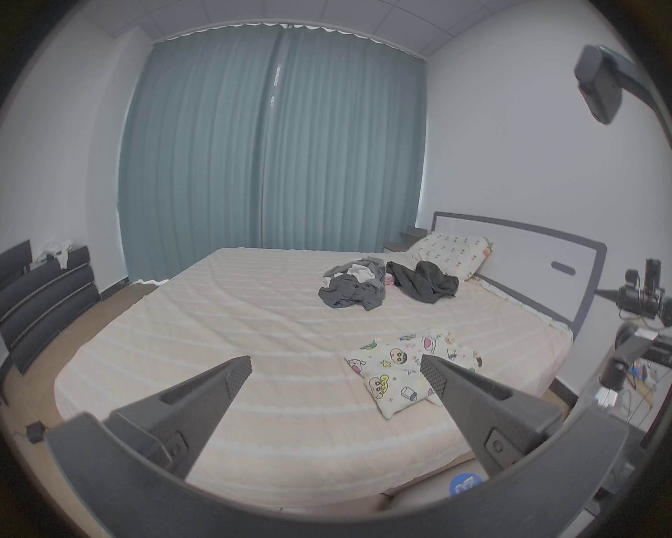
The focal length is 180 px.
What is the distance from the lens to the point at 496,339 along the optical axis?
1.569ft

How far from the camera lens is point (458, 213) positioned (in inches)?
53.18

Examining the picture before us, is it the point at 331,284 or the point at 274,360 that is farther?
the point at 331,284

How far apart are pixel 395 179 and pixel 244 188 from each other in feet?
4.974

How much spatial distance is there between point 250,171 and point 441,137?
1.894 meters

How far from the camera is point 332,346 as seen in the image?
0.466m

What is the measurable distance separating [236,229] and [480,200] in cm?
207.5

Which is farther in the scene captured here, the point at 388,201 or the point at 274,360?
the point at 388,201

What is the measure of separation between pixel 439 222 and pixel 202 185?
223.5cm

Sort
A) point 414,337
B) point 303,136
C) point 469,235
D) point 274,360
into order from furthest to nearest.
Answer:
point 303,136 > point 469,235 > point 414,337 > point 274,360

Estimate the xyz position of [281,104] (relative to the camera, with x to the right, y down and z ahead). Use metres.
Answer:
(-0.495, -1.502, 1.265)

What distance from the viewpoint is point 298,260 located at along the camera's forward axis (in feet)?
3.937

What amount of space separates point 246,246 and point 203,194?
2.095ft

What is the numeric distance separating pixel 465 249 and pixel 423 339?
3.416 feet

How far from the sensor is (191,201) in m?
1.334

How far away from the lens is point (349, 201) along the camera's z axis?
172.1 cm

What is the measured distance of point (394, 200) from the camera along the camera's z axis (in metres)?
1.881

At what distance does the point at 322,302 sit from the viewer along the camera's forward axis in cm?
69.6

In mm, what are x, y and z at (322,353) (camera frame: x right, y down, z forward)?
(-34, 213, 437)

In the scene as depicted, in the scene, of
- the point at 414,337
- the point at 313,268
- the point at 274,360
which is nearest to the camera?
the point at 274,360

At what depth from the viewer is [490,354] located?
41.1 cm

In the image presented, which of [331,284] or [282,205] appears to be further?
[282,205]

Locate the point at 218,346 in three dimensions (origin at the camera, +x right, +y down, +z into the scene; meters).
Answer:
(-0.303, 0.199, 0.401)
